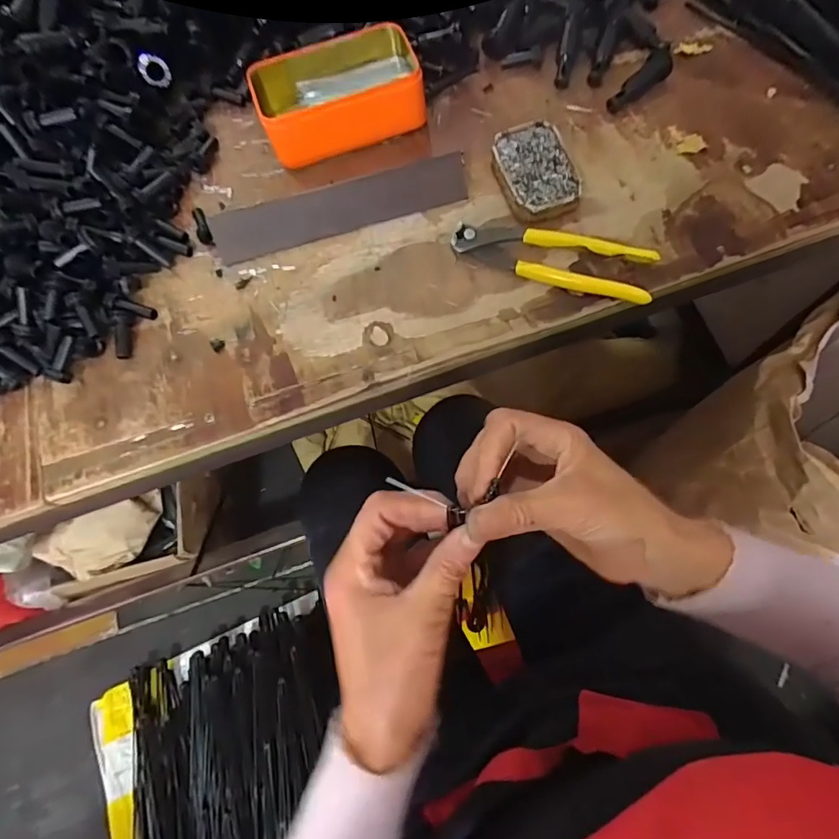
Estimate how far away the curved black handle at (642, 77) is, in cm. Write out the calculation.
Opposite edges: (669, 45), (610, 113)
Physical size across the line of sight ≈ 8.2 cm
Size in the image = √((669 - 610)² + (113 - 45)²) = 90 px
Focal length ≈ 480 px
Distance = focal length × physical size / size in the image = 480 × 8.2 / 90 = 43.7 cm
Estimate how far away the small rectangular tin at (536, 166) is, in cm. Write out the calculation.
Opposite edges: (515, 126), (555, 218)
Physical size across the line of sight ≈ 8.6 cm
Size in the image = √((555 - 515)² + (218 - 126)²) = 100 px
Distance = focal length × physical size / size in the image = 480 × 8.6 / 100 = 41.3 cm
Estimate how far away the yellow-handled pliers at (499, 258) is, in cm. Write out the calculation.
Opposite edges: (453, 251), (647, 290)
Physical size across the line of sight ≈ 16.3 cm
Size in the image = √((647 - 453)² + (290 - 251)²) = 198 px
Distance = focal length × physical size / size in the image = 480 × 16.3 / 198 = 39.5 cm
